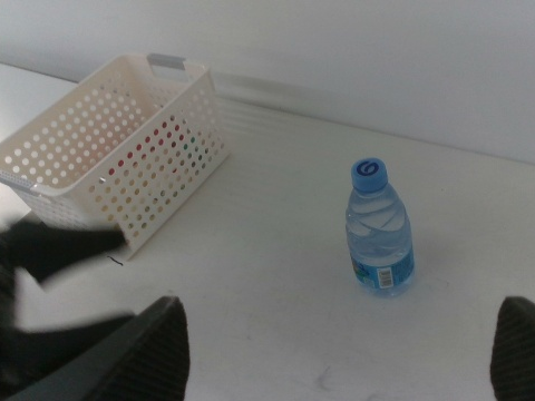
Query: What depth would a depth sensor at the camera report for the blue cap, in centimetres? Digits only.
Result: 44.7
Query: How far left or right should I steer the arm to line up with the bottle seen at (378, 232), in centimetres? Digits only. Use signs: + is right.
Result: 5.4
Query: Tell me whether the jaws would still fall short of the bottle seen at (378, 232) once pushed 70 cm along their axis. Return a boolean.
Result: false
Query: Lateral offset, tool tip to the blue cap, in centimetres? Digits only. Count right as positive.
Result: 4.4
